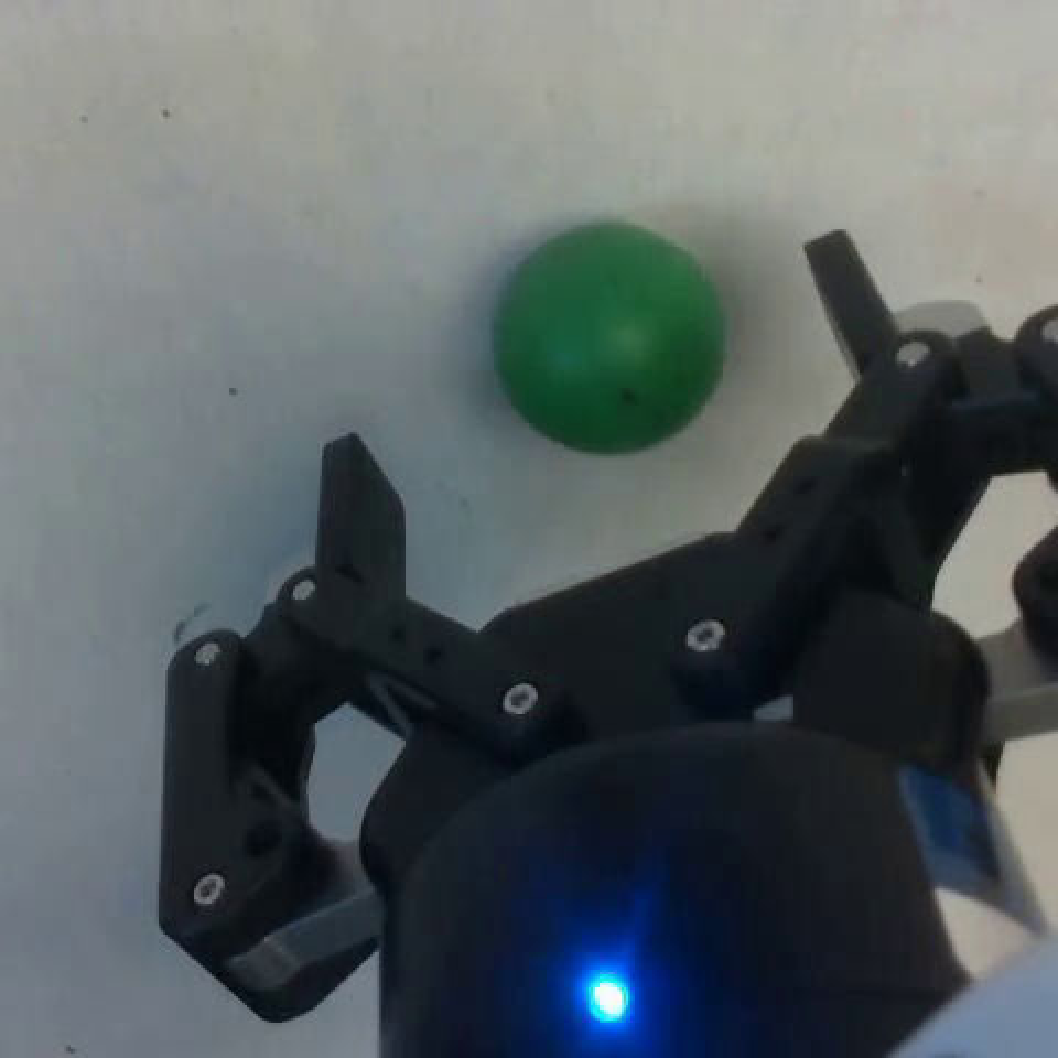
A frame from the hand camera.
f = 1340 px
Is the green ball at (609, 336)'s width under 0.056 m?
Yes
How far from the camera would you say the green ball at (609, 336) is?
Approximately 0.241 m
